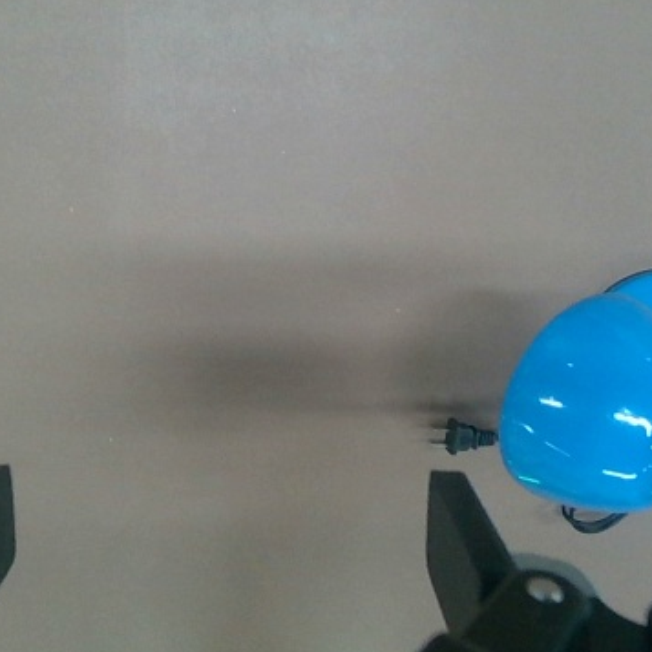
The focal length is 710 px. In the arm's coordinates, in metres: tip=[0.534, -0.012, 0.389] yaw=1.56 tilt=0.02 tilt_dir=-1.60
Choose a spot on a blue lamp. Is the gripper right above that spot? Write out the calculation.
Blue lamp: at (621, 422)
Going straight down, the gripper lands at: (265, 247)
Gap right in the picture ≈ 0.171 m
Gap up in the picture ≈ -0.051 m
Picture right, in the arm's axes = (cos(yaw), sin(yaw)) = (cos(1.56), sin(1.56)) = (0.011, 1.000)
Picture up, in the arm's axes = (-sin(yaw), cos(yaw)) = (-1.000, 0.011)
Move = gap right * picture right + gap up * picture up = 0.171 * (0.011, 1.000) + (-0.051) * (-1.000, 0.011) = (0.053, 0.170) m
Goal = tip + move = (0.534, -0.012) + (0.053, 0.170) = (0.587, 0.158) m
Length of the move = sqrt(0.053^2 + 0.170^2) = 0.178 m
Lined up (within 0.02 m)? 0.178 >= 0.02, so no
